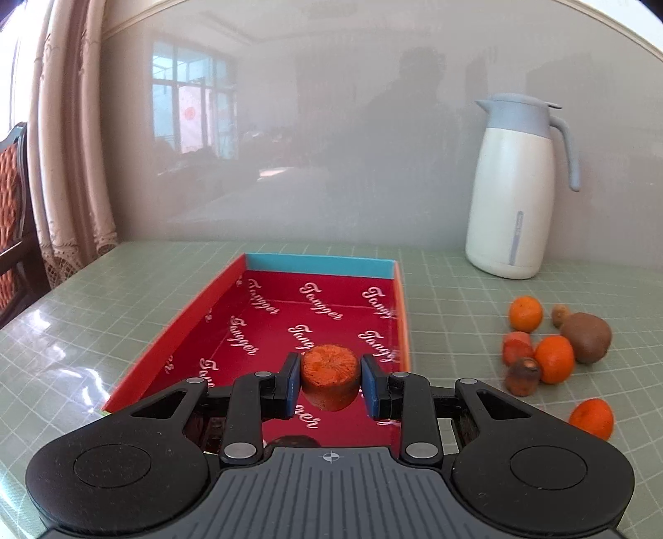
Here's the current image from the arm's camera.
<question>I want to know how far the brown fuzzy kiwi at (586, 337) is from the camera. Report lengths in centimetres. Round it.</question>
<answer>Close to 21 cm.</answer>
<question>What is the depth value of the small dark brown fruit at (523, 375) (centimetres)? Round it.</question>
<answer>Roughly 20 cm from the viewpoint.</answer>
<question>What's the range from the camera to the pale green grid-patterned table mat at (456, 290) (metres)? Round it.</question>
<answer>Roughly 0.36 m.</answer>
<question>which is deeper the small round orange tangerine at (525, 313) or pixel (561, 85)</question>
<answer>That would be pixel (561, 85).</answer>
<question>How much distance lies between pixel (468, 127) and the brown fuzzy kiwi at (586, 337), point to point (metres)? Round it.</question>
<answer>Best guess: 0.36 m.</answer>
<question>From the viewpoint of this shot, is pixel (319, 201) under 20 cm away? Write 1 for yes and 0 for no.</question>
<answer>0</answer>
